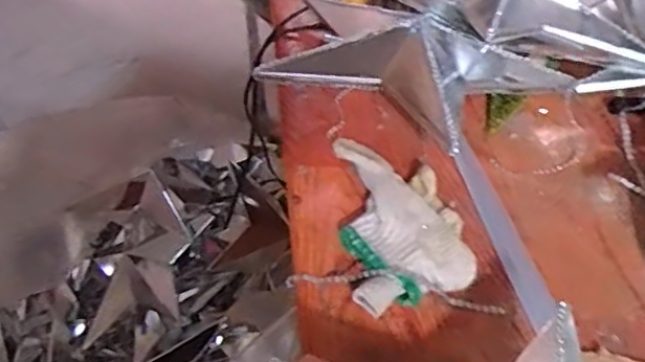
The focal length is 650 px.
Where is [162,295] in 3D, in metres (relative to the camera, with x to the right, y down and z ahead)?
(-0.230, 0.165, 0.931)

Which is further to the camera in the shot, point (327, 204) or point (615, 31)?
point (615, 31)

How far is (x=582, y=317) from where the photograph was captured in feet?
1.446

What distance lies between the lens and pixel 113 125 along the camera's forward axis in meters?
0.909

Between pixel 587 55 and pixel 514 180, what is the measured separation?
120mm

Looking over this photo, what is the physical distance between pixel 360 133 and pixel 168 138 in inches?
17.48

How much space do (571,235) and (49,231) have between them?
644 mm

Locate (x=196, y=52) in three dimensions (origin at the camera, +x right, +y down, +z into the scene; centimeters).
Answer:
(-32.3, -32.8, 165.6)

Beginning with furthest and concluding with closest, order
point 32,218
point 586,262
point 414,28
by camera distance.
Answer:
point 32,218 → point 414,28 → point 586,262

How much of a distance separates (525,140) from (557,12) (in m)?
0.114

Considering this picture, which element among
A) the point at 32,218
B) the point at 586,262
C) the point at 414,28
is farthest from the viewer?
the point at 32,218

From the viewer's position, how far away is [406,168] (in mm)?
521

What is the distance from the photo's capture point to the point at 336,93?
560 millimetres

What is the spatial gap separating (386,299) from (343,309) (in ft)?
0.099

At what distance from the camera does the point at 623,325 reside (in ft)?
1.438

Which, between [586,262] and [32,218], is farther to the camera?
[32,218]

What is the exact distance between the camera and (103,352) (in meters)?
0.935

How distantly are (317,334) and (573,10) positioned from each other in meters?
0.354

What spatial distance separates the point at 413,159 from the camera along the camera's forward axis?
521mm

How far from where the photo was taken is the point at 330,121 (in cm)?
53.5

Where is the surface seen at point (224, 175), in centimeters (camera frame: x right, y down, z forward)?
(-15.1, -0.9, 99.7)

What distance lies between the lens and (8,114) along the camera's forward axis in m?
1.543

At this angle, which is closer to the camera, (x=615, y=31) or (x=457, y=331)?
(x=457, y=331)
